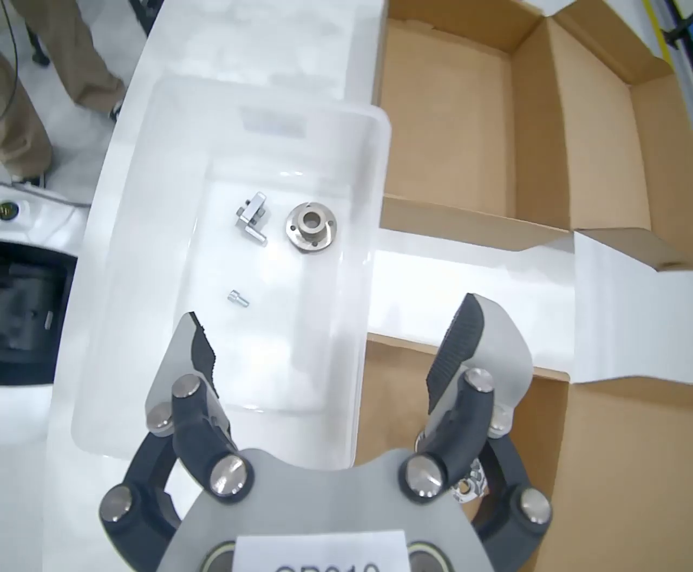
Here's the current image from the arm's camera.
> What distance separates the round flange from the camera?
28.9 cm.
> Compare the depth of the empty box and the small bolt; which is closer to the camera?
The small bolt.
> Does the round flange surpass 4 cm in width?
Yes.
> Distance, the small bolt located at (238, 298) to the bracket located at (252, 216)?
9.1 cm.
